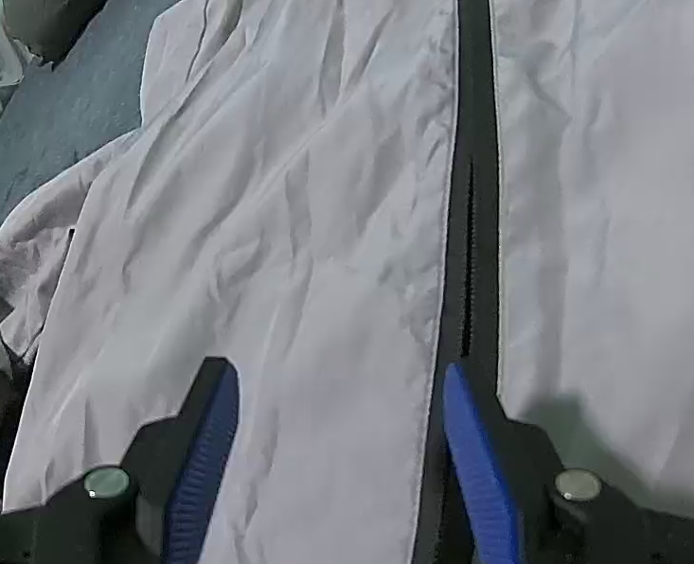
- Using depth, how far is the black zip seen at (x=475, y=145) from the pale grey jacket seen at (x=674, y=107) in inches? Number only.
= 3
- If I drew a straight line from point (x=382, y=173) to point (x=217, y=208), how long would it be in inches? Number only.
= 3
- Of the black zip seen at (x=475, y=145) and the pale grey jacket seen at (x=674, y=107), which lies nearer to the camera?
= pale grey jacket
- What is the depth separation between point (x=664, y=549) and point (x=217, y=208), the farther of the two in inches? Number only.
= 8
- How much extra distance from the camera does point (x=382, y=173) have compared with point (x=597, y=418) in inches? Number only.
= 4
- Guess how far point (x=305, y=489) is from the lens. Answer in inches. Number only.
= 7
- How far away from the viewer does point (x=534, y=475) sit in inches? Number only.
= 3
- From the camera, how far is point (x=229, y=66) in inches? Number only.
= 13
